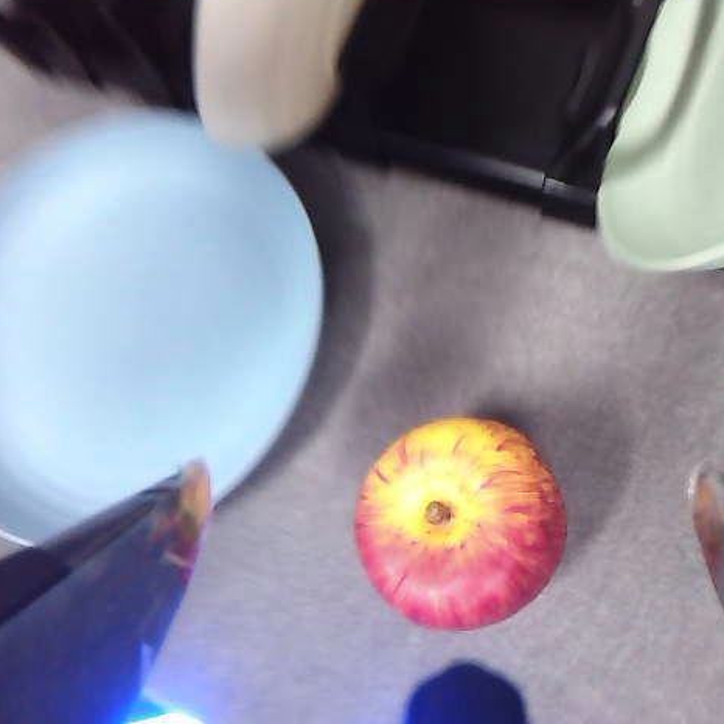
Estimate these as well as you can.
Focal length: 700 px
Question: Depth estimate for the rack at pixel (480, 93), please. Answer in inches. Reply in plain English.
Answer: 12.6 in or so.

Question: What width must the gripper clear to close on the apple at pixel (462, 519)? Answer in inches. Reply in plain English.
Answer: I'd say 2.6 in.

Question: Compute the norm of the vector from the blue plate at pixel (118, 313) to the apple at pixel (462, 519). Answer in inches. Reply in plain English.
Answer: Approximately 8.2 in.

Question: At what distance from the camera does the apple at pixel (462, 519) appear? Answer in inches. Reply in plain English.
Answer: The camera is 8.7 in from the apple at pixel (462, 519).

